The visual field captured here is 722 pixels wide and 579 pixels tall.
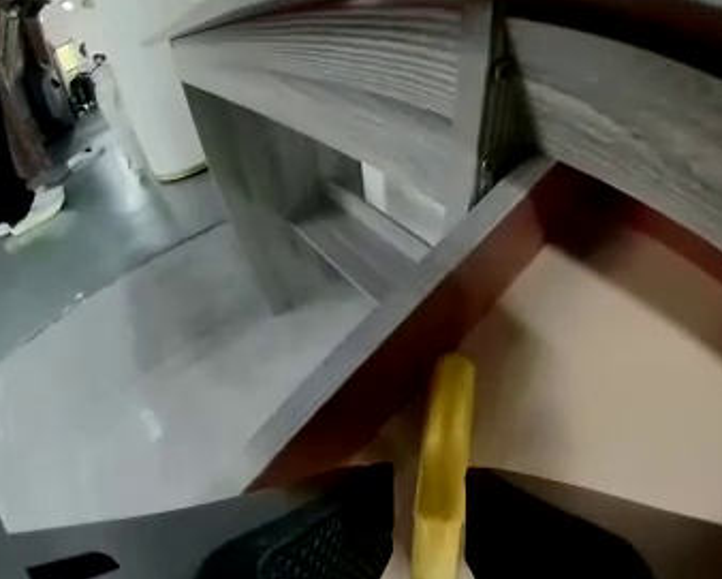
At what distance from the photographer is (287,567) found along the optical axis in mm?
59

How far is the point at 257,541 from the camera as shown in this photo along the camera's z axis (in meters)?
0.057

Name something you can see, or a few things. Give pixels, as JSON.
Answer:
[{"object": "yellow screwdriver", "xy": [441, 454]}]

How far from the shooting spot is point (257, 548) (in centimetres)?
5.6

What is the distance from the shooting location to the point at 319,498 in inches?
2.93

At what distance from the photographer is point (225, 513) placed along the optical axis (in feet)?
0.212
